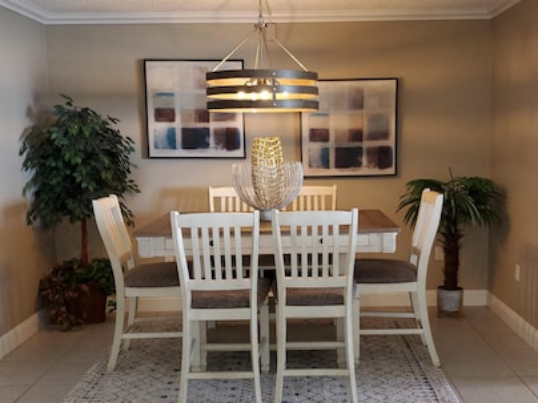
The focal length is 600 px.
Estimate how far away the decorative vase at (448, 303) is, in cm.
432.4
